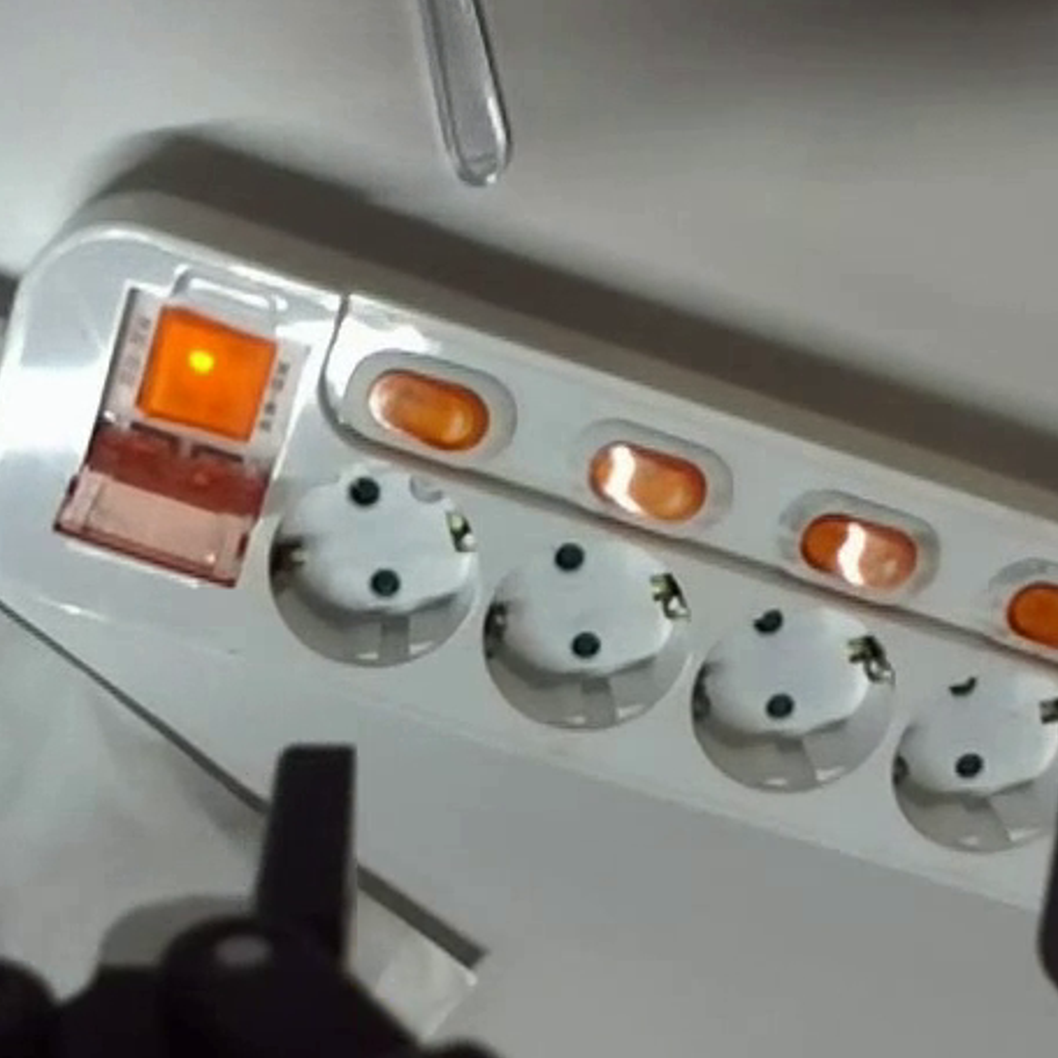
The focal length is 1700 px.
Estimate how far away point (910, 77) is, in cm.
31.6
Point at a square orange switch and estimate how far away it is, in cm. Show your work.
Location: (203, 386)
Endpoints: (148, 356), (264, 395)
Span in the image = sqrt((264 - 148)^2 + (395 - 356)^2) = 122 px
Actual span: about 2.2 cm
Depth = focal length * actual span / span in the image = 1700 * 2.2 / 122 = 30.7 cm
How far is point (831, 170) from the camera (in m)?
0.32
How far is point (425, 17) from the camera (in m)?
0.31
